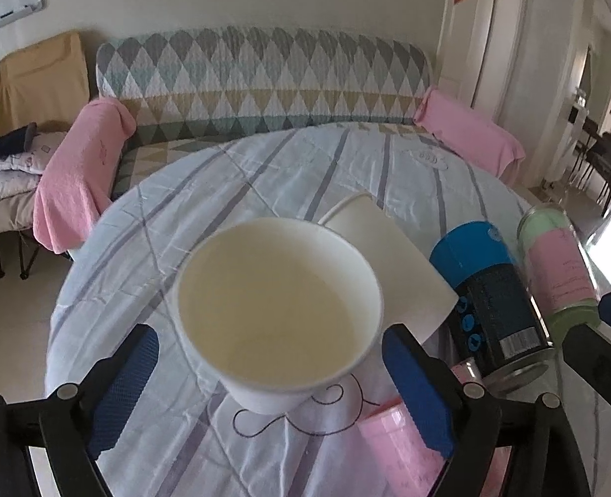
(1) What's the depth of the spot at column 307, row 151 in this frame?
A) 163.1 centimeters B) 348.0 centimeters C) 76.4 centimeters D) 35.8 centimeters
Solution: D
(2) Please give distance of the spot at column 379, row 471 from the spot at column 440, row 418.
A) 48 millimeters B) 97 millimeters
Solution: B
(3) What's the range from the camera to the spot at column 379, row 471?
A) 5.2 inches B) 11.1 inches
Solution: A
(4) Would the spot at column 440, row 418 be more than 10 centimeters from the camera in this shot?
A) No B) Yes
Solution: A
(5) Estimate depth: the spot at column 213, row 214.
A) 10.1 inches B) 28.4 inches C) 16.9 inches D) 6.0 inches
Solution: A
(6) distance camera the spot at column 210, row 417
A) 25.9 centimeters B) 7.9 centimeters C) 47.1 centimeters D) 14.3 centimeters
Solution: D
